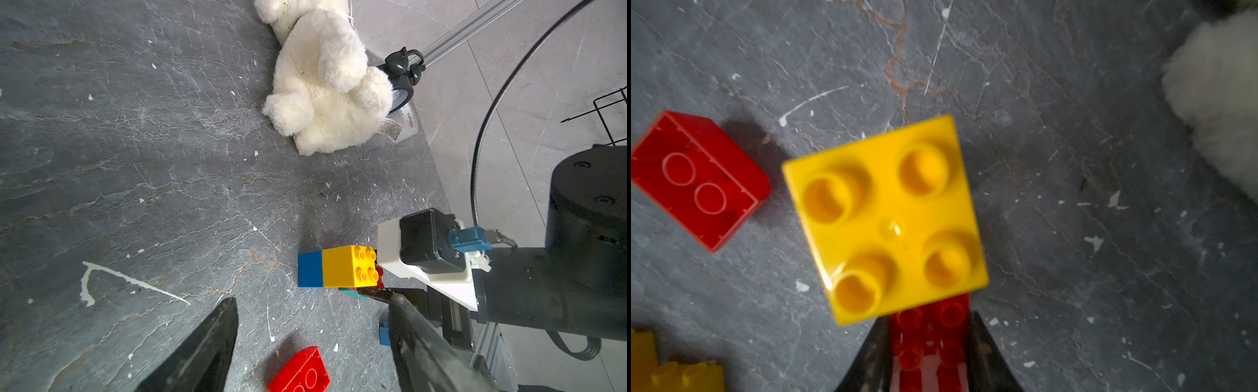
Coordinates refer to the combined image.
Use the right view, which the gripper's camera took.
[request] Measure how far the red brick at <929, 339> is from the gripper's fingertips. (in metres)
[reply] 0.014 metres.
